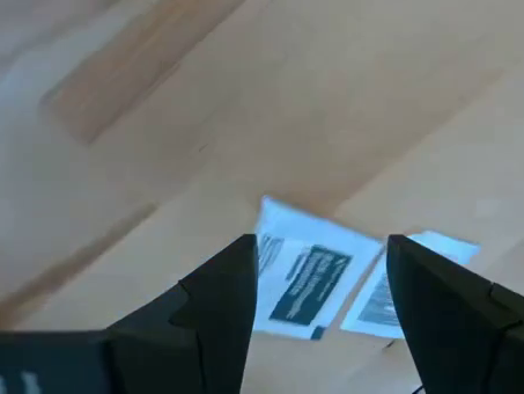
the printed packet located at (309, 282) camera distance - 16.6 centimetres
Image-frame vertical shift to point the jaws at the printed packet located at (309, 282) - down
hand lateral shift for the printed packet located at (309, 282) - left 0.3 centimetres
